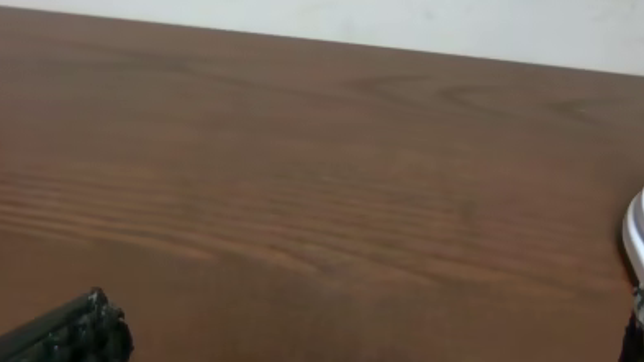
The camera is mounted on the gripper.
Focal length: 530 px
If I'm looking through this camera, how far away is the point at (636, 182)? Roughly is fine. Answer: 16 in
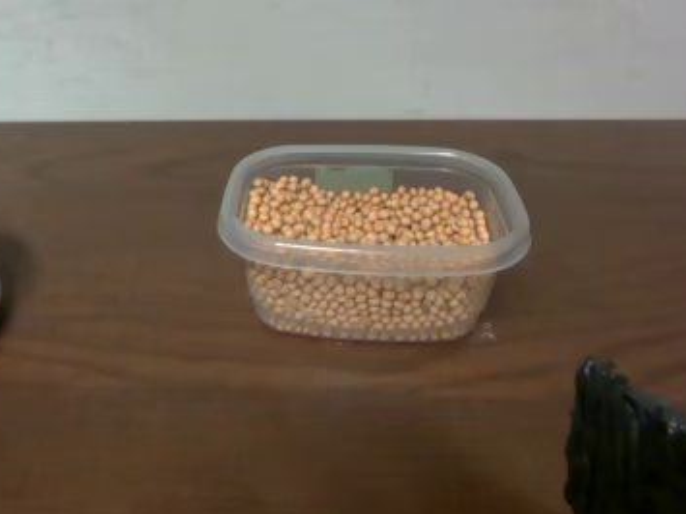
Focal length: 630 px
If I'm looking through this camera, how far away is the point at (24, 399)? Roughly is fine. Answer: 12 in
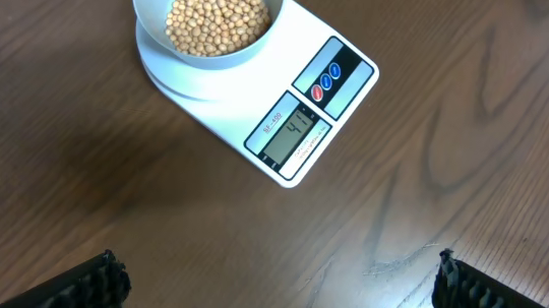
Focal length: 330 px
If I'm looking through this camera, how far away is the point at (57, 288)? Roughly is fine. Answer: 3 in
